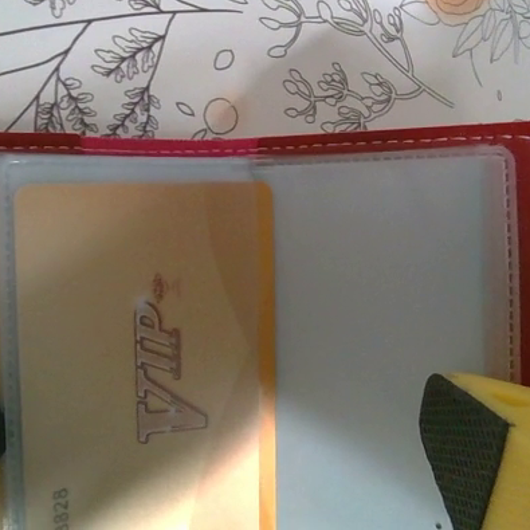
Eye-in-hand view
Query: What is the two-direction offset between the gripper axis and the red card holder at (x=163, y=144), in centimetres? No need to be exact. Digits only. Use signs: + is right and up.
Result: -1, 3
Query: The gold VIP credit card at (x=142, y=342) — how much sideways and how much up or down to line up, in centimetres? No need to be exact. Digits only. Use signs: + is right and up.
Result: -1, 1
